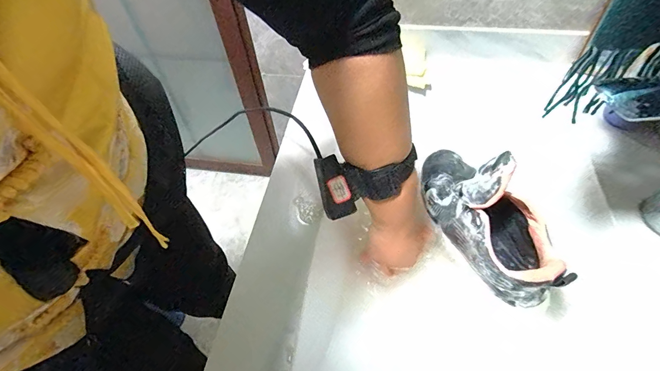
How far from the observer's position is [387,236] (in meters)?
0.409

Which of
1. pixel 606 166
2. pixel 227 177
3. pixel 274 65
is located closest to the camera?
pixel 606 166

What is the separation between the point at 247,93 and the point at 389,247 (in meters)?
0.894

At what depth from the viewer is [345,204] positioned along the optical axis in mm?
381

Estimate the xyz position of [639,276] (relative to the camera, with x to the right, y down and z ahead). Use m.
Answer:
(0.351, 0.103, 0.393)

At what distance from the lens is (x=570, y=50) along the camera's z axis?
1.758 ft

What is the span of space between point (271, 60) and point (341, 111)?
14.73 inches

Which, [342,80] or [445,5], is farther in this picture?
[445,5]

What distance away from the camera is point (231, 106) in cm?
117.4

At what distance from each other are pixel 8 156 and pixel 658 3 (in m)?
0.610

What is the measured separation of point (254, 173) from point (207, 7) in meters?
0.749

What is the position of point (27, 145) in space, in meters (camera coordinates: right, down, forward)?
(-0.156, -0.021, 0.179)

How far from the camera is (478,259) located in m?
0.417

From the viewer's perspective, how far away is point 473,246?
1.391ft

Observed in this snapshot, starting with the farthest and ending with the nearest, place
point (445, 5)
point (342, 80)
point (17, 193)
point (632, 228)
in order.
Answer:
point (445, 5)
point (632, 228)
point (342, 80)
point (17, 193)

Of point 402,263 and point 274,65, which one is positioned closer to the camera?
point 402,263

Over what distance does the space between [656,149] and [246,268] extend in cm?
51.9

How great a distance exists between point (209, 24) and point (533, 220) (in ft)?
3.111

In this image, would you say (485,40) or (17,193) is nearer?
(17,193)

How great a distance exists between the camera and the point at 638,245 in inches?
15.21

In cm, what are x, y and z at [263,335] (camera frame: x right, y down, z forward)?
(-6.4, 14.5, 33.4)

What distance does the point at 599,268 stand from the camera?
42.8 centimetres

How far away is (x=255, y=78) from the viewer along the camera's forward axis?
3.464ft
